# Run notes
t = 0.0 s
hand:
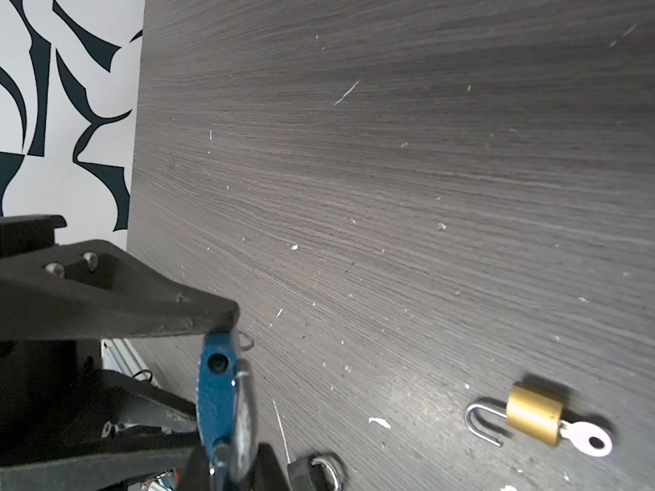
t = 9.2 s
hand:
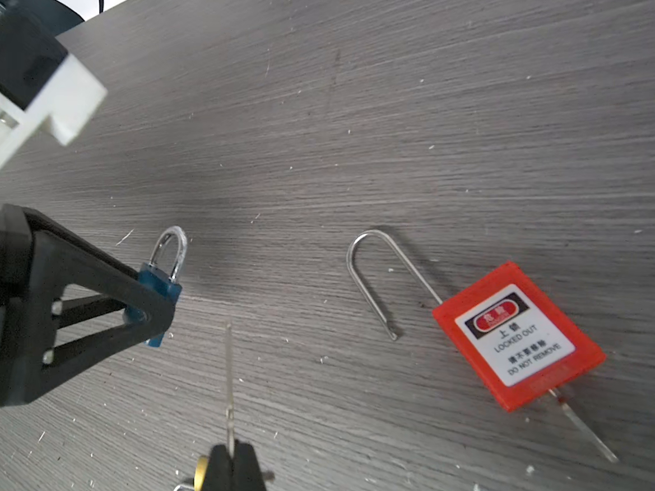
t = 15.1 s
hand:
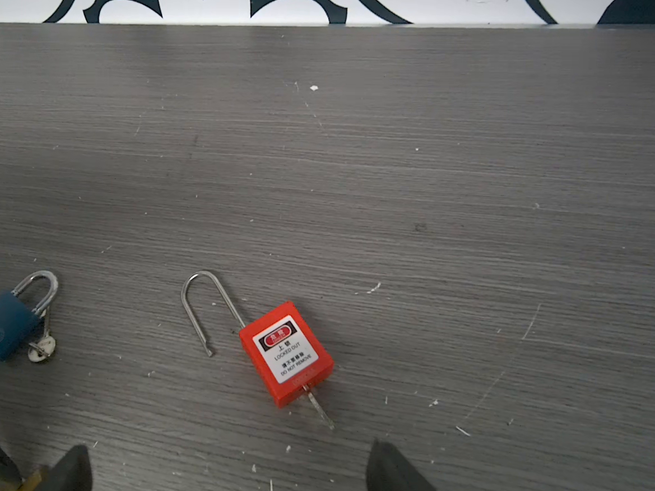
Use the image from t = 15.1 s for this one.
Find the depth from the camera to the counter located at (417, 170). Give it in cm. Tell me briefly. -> The depth at the counter located at (417, 170) is 33.8 cm.
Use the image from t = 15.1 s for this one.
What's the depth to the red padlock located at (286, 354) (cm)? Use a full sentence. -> The distance from the camera to the red padlock located at (286, 354) is 21.9 cm.
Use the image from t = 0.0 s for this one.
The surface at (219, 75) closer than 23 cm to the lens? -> Nope
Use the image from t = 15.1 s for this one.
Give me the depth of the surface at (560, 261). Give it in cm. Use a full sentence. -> In camera coordinates, the surface at (560, 261) has a depth of 30.2 cm.
